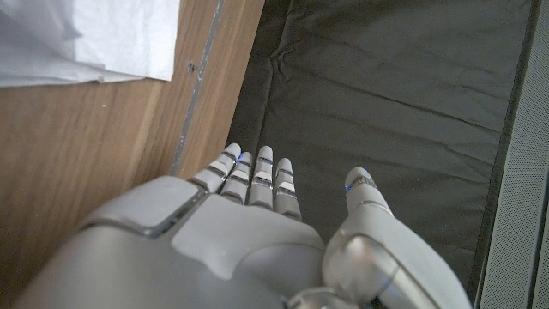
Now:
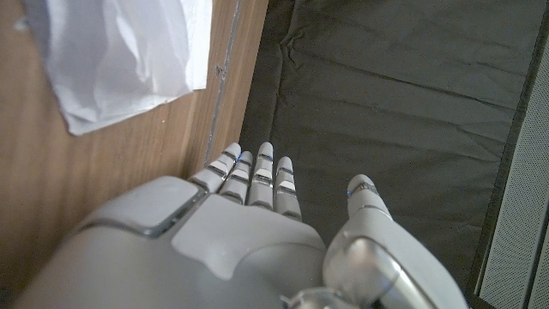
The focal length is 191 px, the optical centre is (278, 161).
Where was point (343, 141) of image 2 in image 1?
[332, 156]
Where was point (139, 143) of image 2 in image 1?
[59, 124]
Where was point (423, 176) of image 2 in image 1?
[413, 195]
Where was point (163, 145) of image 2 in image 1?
[103, 134]
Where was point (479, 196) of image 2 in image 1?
[470, 219]
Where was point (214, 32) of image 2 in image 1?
[187, 25]
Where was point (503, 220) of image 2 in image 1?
[496, 244]
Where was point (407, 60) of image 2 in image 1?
[394, 79]
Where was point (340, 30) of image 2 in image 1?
[329, 47]
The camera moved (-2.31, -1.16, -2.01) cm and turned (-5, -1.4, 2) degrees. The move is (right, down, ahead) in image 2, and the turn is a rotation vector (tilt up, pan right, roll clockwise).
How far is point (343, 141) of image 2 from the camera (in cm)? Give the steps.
Match in image 1: (332, 156)
Lens distortion: small
With the camera's turn undone = (332, 156) rotated by (5, 1.4, -2) degrees = (337, 137)
Shift in x = 337 - 343 = -6 px, too small to triangulate
Depth ≈ 53.4 cm
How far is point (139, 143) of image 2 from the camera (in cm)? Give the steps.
Match in image 1: (59, 124)
Lens distortion: small
With the camera's turn undone = (59, 124) rotated by (5, 1.4, -2) degrees = (64, 115)
Shift in x = 64 - 139 = -75 px
Pixels from centre = 64 - 278 = -214 px
Depth = (focal length × move right - pixels from centre × move ahead) / shift = (191 × (-2.31) - (-214) × (-2.01)) / (-75) = (-441.21 - 430.14) / (-75) = -871.35 / (-75) = 11.6 cm
